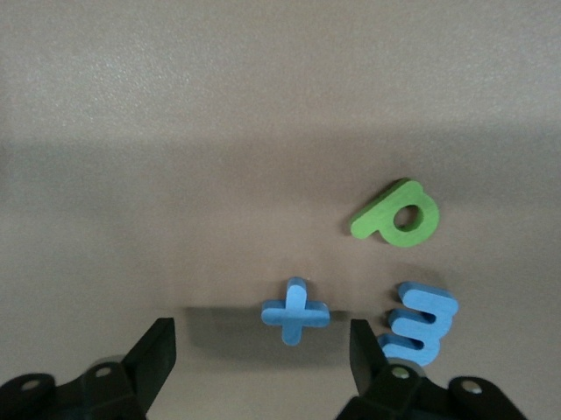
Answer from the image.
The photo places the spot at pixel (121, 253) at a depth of 151 mm.
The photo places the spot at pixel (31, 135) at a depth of 139 mm.
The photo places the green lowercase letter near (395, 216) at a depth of 140 mm.
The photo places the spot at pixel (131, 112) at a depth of 135 mm.
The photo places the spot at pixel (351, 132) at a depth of 133 mm.
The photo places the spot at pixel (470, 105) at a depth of 128 mm.
